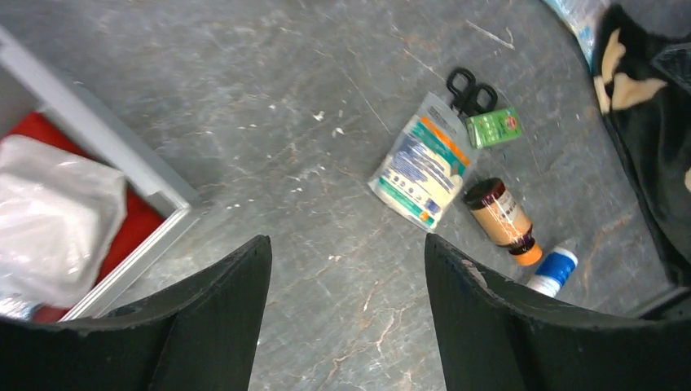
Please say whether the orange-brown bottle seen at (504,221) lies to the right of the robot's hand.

Yes

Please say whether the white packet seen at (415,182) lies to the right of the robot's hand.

Yes

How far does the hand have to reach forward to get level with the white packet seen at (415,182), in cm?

15.9 centimeters ahead.

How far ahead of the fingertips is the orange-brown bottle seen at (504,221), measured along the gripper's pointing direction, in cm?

Estimated 12.7 centimeters.

